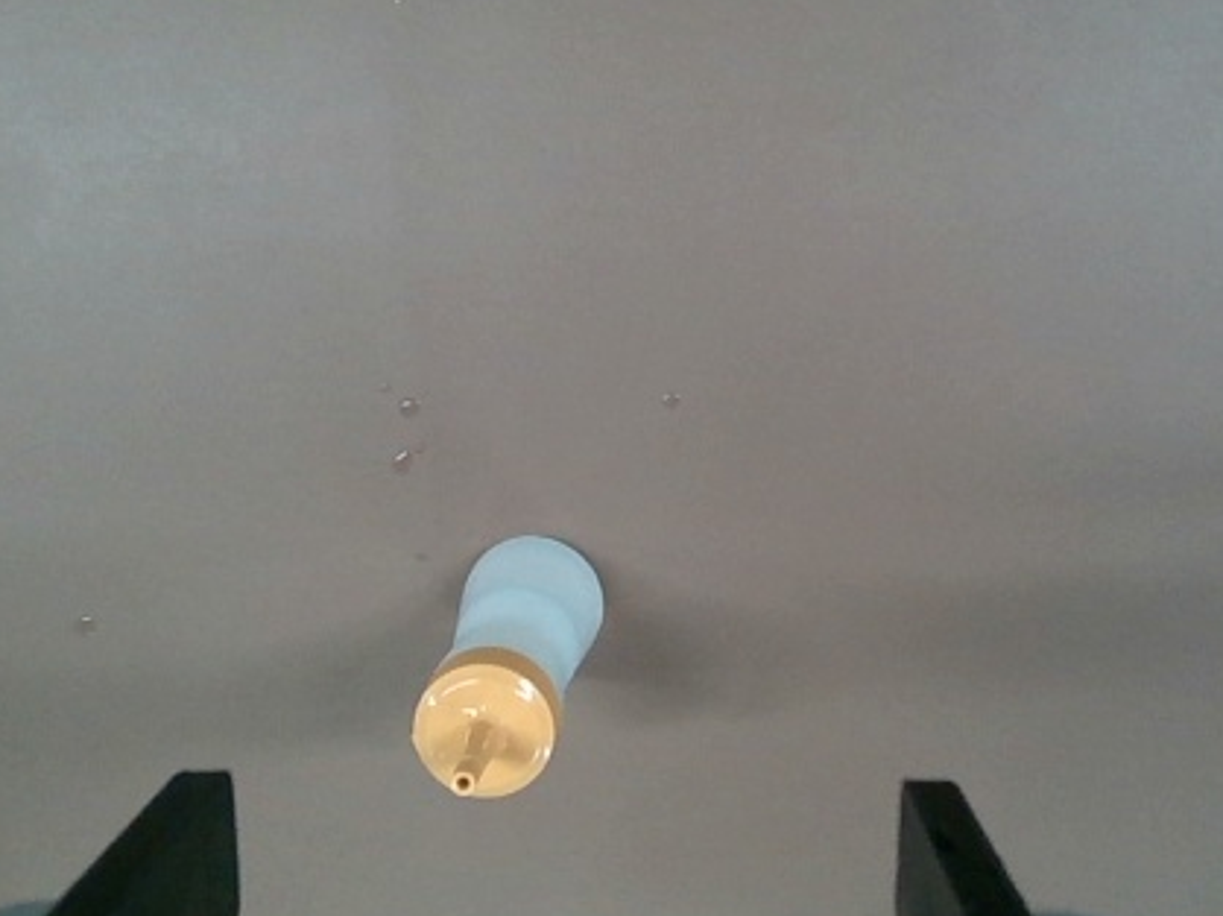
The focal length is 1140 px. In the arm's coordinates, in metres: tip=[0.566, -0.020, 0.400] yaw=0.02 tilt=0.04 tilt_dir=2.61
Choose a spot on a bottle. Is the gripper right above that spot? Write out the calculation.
Bottle: at (504, 677)
Where the gripper would land: (647, 432)
Offset right in the picture ≈ -0.048 m
Offset up in the picture ≈ -0.069 m
Picture right, in the arm's axes = (cos(yaw), sin(yaw)) = (cos(0.02), sin(0.02)) = (1.000, 0.020)
Picture up, in the arm's axes = (-sin(yaw), cos(yaw)) = (-0.020, 1.000)
Move = offset right × picture right + offset up × picture up = -0.048 × (1.000, 0.020) + (-0.069) × (-0.020, 1.000) = (-0.047, -0.070) m
Target = tip + move = (0.566, -0.020) + (-0.047, -0.070) = (0.519, -0.090) m
Distance to move = √((-0.047)² + (-0.070)²) = 0.084 m
Lined up (within 0.02 m)? 0.084 ≥ 0.02, so no
